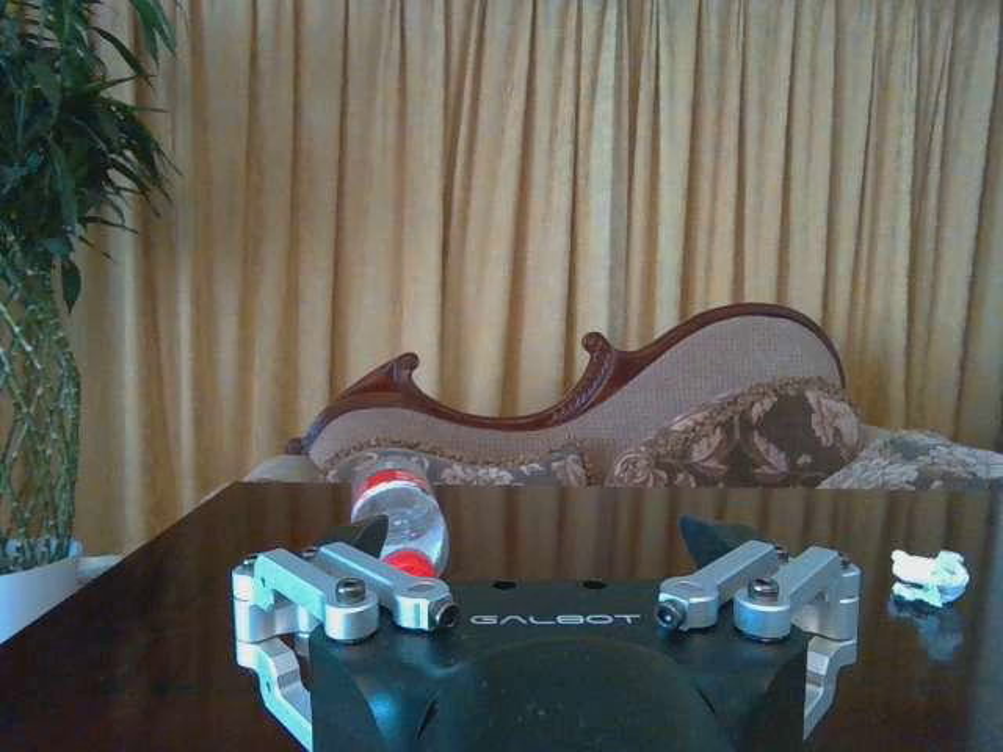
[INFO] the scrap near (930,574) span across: 0.033 m
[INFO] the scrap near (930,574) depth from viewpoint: 0.402 m
